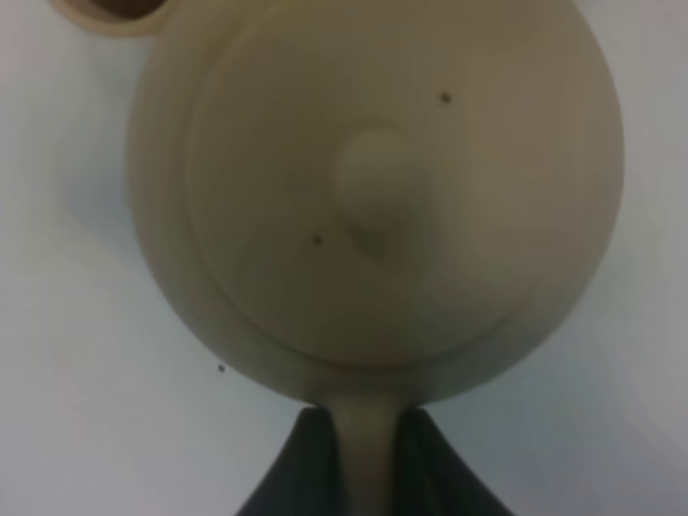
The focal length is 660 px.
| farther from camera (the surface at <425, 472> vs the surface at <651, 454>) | the surface at <651, 454> |
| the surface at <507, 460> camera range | 22.7 centimetres |
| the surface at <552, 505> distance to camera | 23.0 centimetres |
